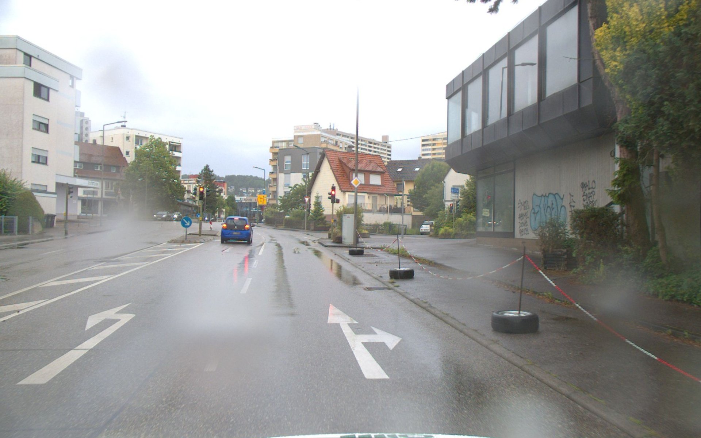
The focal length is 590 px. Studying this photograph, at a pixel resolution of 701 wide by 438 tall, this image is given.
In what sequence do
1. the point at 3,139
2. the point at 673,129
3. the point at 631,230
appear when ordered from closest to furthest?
the point at 673,129, the point at 631,230, the point at 3,139

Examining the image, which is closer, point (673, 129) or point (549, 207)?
point (673, 129)

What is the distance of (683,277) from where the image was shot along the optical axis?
10432mm

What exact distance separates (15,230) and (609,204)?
112 ft

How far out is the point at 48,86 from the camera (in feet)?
175

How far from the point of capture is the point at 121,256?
19904mm

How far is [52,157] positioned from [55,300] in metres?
50.1

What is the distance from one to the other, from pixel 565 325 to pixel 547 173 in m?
13.2

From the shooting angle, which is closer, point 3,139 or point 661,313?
point 661,313

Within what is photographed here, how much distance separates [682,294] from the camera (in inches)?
390

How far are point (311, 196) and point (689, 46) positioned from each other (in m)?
58.2

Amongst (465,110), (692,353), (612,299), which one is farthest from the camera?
(465,110)

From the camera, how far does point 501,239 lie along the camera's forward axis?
80.5 feet

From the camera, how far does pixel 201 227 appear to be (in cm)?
3824

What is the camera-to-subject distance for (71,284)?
1211cm

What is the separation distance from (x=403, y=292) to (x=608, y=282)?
13.8 ft

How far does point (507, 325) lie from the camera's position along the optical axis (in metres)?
7.66

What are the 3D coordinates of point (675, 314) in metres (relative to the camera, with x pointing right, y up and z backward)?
(4.58, -1.35, -8.45)

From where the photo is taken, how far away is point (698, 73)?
922 cm

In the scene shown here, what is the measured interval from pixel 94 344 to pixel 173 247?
63.7 feet

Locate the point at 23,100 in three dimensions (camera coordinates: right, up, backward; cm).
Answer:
(-2832, 930, -5011)

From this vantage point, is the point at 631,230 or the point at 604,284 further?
the point at 631,230

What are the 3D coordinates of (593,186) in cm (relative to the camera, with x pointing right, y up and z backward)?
(704, 81, -1752)
